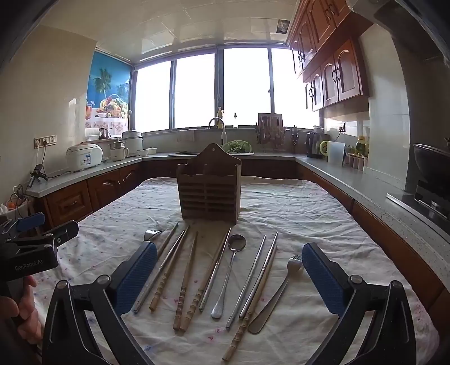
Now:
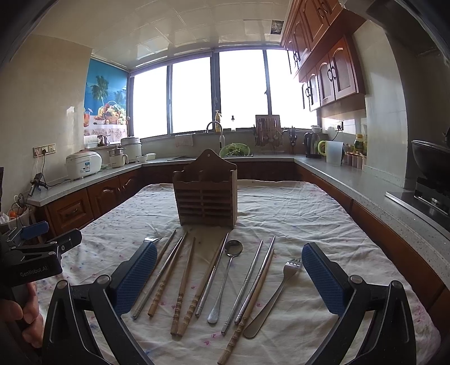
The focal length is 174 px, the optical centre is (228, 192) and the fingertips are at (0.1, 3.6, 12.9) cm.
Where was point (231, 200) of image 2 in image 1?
[235, 195]
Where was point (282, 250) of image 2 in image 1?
[285, 246]
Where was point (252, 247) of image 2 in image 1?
[255, 242]
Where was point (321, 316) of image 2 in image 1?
[325, 312]
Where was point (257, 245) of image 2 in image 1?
[260, 240]
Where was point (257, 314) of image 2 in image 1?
[261, 309]
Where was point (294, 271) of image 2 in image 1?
[298, 267]
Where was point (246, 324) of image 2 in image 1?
[251, 320]
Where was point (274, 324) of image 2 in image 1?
[279, 319]
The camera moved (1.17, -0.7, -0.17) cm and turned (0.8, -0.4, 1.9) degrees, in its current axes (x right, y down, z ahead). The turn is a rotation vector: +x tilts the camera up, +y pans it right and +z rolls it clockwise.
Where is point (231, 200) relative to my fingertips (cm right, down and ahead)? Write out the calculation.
Same point in image 1: (235, 195)
Lens distortion: small
Without the rotation = (235, 195) rotated by (-0.8, 0.4, -1.9) degrees = (236, 197)
Parallax in x = 236 - 231 = 5 px, too small to triangulate
Estimated depth ≈ 39.2 cm
Right of the camera = (x - centre x) * depth / focal length = (231 - 228) * 39.2 / 174 = 0.7 cm
Down from the camera = (y - centre y) * depth / focal length = (200 - 192) * 39.2 / 174 = 1.8 cm
From the fingertips = (right, down, depth) - fingertips = (0.7, 1.8, 39.2) - (0.1, 3.6, 12.9) = (0.6, -1.8, 26.3) cm
Between the fingers? no
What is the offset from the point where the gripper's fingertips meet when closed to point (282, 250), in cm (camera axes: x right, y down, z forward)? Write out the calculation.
Same point in image 1: (285, 246)
Lens distortion: small
Without the rotation = (285, 246) rotated by (-0.8, 0.4, -1.9) degrees = (288, 247)
Parallax in x = 288 - 282 = 6 px, too small to triangulate
Estimated depth ≈ 31.2 cm
Right of the camera ≈ 10.5 cm
Down from the camera ≈ 11.2 cm
From the fingertips = (right, down, depth) - fingertips = (10.5, 11.2, 31.2) - (0.1, 3.6, 12.9) = (10.4, 7.6, 18.3) cm
Between the fingers? no
